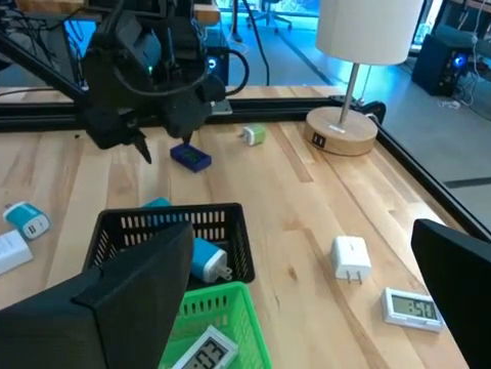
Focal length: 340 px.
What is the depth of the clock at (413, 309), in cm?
37.1
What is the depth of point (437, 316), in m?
0.352
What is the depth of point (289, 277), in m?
0.386
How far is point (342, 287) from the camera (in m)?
0.383
